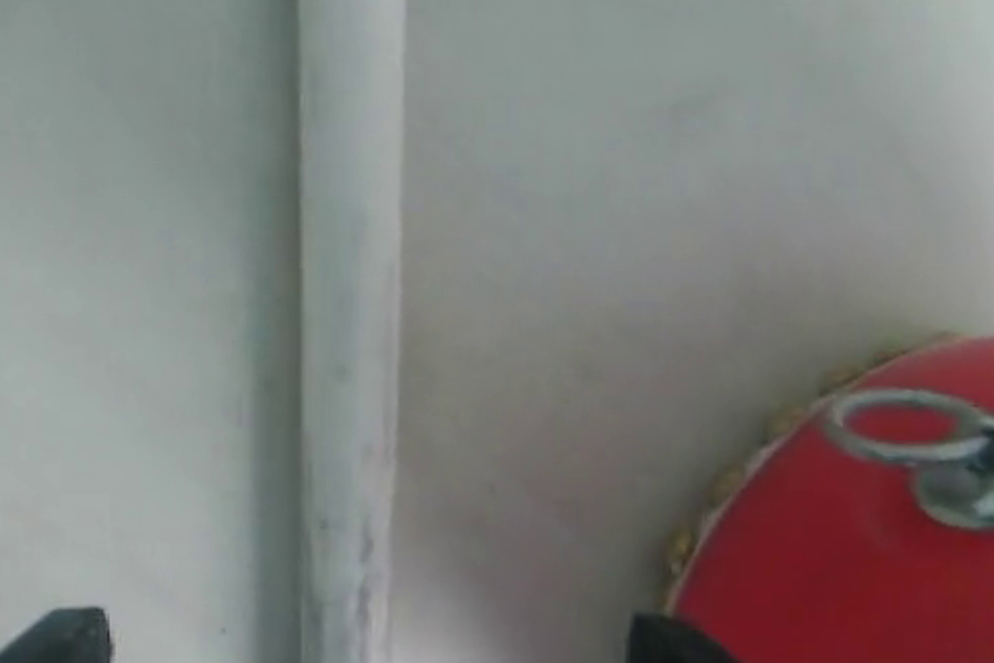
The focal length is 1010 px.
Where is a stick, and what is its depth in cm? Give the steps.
Pixel: (354, 5)
Edges: (304, 460), (393, 460)
Size in the image = 393 - 304 = 89 px
Real size: about 1.3 cm
Depth = focal length * real size / size in the image = 1010 * 1.3 / 89 = 14.8 cm
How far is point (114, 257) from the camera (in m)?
0.135
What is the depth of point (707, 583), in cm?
16.3
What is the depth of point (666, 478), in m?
0.179
